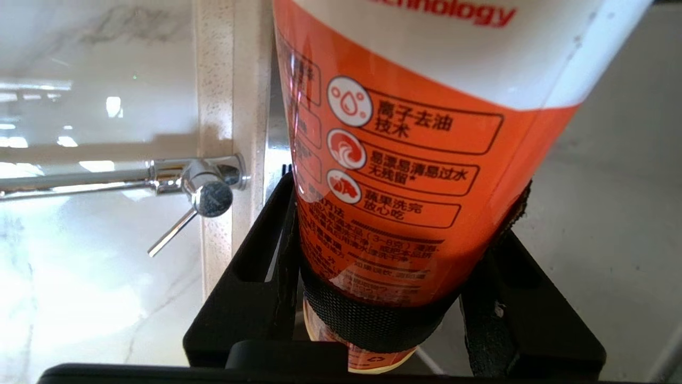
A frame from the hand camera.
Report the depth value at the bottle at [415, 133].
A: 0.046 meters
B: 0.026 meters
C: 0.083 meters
A
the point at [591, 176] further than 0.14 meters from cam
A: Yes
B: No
A
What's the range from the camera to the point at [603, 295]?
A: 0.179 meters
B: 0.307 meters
B
